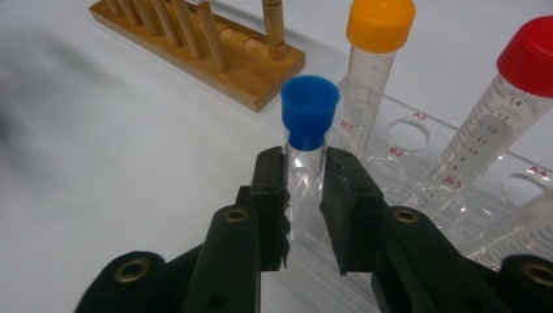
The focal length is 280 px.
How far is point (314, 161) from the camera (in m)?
0.08
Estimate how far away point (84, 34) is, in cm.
30.7
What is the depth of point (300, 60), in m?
0.24
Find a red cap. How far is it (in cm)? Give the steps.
Pixel: (524, 61)
Opposite edges: (524, 25), (524, 90)
Apparent size = 90 - 25 = 65 px
Real size ~ 1.7 cm
Distance from the camera = focal length * real size / apparent size = 280 * 1.7 / 65 = 7.3 cm
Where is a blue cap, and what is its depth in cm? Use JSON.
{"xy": [309, 94], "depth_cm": 6.7}
